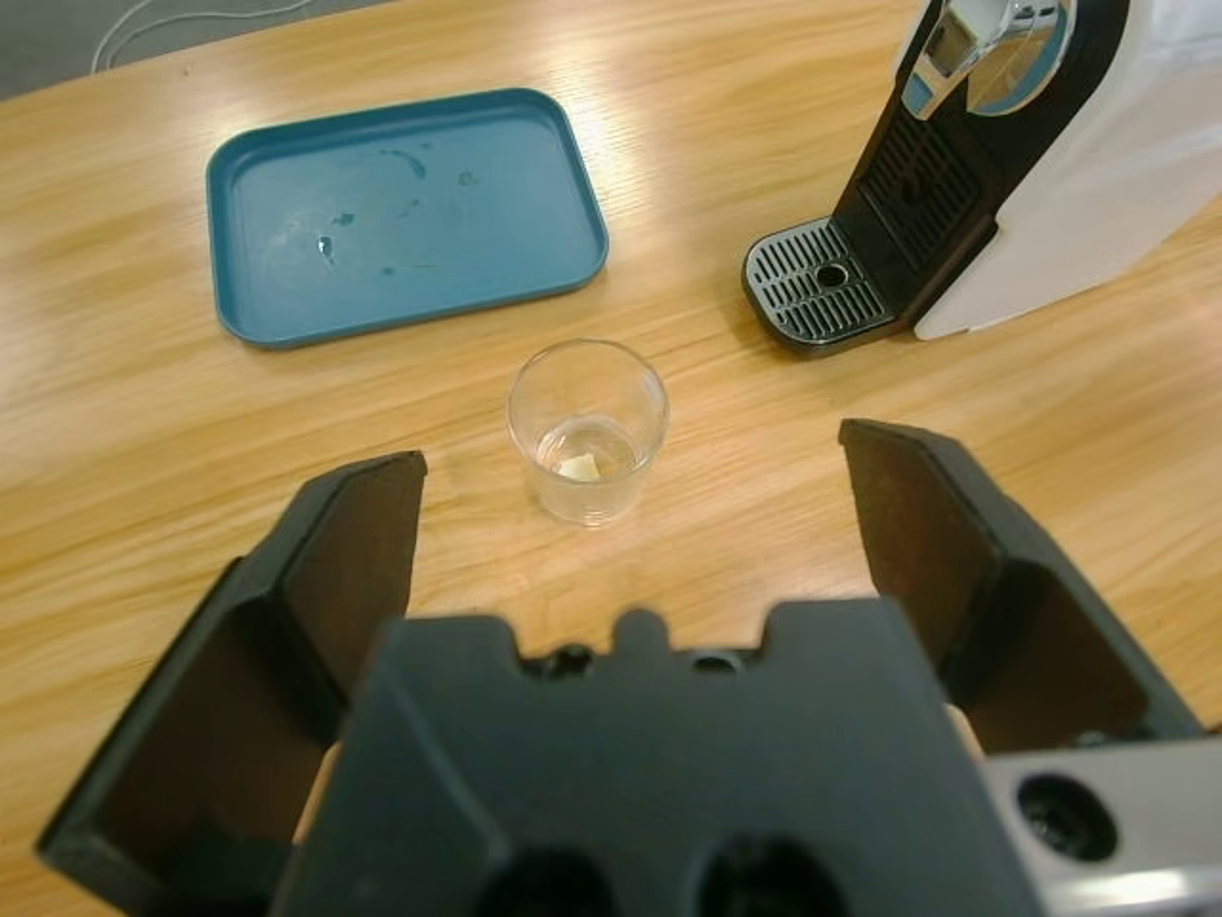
- the blue tray measured length: 24.3 centimetres
- farther one between the blue tray and the worktop: the blue tray
